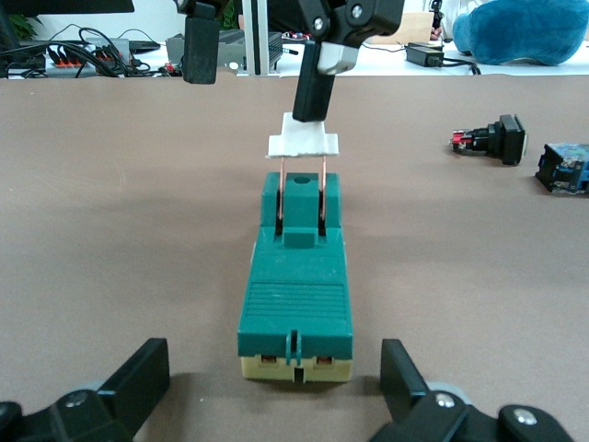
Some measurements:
I'd like the distance from the camera to the point located at (294, 285). [m] Roughly is fine. Tell me briefly.
Answer:
Roughly 0.15 m from the viewpoint.
I'd like the distance from the camera to pixel (442, 249). [m] Roughly is fine. Tell me briefly.
Answer:
Pixel (442, 249) sits about 0.22 m away.
Quick one: pixel (548, 347) nearer the lens than pixel (236, 171)? Write 1 for yes and 0 for no.
Answer:
1
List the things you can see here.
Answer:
A green and cream plastic part, a white piece with copper-coloured prongs, black gripper fingers, two small electrical-looking parts, black cables and a blue cushion-like object.
As seen in the photo, which lies farther from the camera: pixel (517, 202) or pixel (48, 413)? Tell me briefly.
Answer:
Pixel (517, 202), it's more distant.
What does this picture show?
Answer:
A robot workspace where a black gripper at the top holds a white piece with two copper-coloured prongs at a green plastic part on a brown surface.
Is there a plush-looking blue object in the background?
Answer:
Yes, at the top right.
